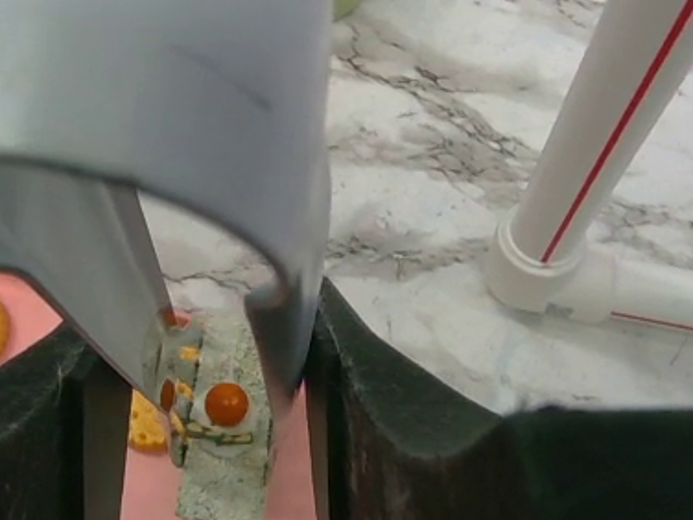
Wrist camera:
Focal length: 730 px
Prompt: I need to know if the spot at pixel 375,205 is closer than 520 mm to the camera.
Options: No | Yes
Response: Yes

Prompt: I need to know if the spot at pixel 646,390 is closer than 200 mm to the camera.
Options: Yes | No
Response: No

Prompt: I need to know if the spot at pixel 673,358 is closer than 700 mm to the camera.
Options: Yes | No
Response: Yes

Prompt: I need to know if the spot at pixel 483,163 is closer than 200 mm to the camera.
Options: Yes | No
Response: No

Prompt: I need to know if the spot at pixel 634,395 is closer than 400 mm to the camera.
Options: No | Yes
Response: Yes

